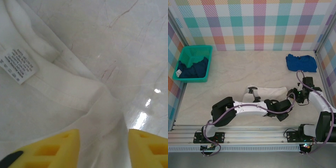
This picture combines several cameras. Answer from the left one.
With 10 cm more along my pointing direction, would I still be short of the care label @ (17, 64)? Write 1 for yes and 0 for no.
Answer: 0
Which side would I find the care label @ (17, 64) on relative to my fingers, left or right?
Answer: Left
